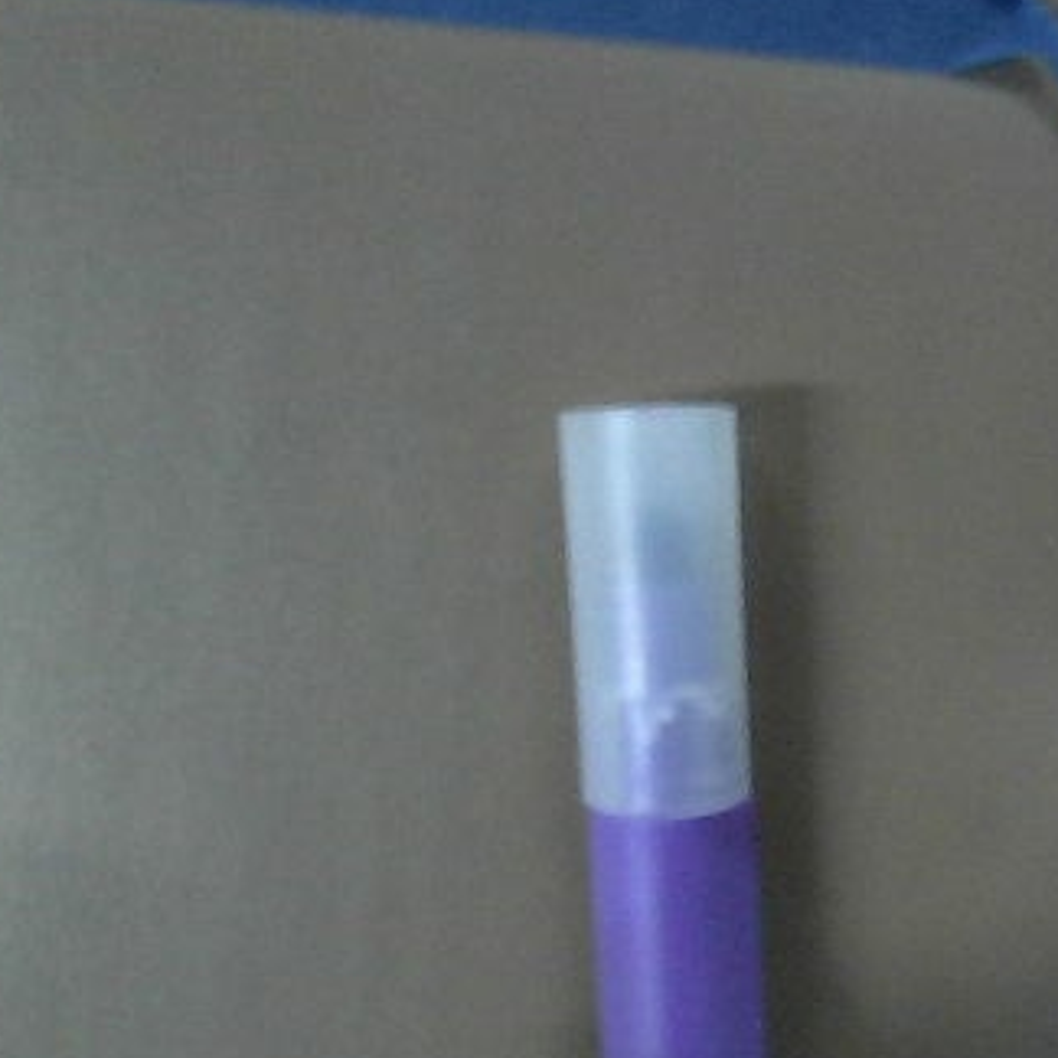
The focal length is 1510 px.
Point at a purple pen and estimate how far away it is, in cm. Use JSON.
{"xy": [651, 484], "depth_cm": 13.4}
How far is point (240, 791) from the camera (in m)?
0.144
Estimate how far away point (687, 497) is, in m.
0.135
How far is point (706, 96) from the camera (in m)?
0.135
